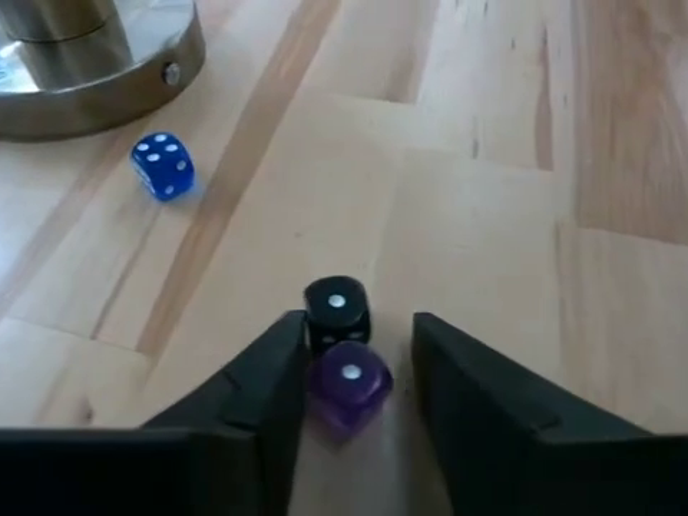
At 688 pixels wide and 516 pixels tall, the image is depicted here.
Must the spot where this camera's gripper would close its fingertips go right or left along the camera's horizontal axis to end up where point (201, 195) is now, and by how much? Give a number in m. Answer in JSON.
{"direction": "left", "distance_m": 0.045}

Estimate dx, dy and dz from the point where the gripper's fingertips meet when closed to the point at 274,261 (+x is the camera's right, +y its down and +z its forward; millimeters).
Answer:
(-22, -19, 11)

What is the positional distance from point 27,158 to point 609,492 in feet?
0.545

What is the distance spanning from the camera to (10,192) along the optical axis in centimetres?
13.1

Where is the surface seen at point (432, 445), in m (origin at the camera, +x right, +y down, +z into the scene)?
(0.018, 0.038, 0.095)

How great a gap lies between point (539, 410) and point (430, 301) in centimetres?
5.1

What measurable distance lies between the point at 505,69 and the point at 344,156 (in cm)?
7.2

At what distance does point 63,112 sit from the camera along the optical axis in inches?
5.48

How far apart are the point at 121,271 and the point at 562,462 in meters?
0.109

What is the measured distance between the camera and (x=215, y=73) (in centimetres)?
16.6

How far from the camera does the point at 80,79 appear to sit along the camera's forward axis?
13.8 centimetres

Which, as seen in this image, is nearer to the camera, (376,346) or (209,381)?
(209,381)

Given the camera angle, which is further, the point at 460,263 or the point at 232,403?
the point at 460,263

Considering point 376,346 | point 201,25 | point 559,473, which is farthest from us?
point 201,25

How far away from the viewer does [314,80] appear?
165 millimetres

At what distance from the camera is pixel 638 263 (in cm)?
12.1

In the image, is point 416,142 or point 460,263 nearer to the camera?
point 460,263

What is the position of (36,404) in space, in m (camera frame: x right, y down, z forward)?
(-0.067, 0.032, 0.096)

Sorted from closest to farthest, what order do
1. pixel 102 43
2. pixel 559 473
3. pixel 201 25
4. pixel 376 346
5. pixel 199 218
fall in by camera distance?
pixel 559 473
pixel 376 346
pixel 199 218
pixel 102 43
pixel 201 25

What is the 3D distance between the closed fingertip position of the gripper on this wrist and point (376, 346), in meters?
0.005

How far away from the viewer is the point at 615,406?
3.67 inches

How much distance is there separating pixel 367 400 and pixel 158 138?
0.090 metres

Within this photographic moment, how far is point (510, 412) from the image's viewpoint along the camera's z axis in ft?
0.210

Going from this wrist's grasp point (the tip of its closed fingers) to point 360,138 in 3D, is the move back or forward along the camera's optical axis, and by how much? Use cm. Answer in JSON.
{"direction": "forward", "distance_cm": 3.8}

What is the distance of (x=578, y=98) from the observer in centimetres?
15.9

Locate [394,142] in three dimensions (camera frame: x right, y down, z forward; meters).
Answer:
(0.016, -0.036, 0.146)

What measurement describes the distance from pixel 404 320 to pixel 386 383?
0.022m
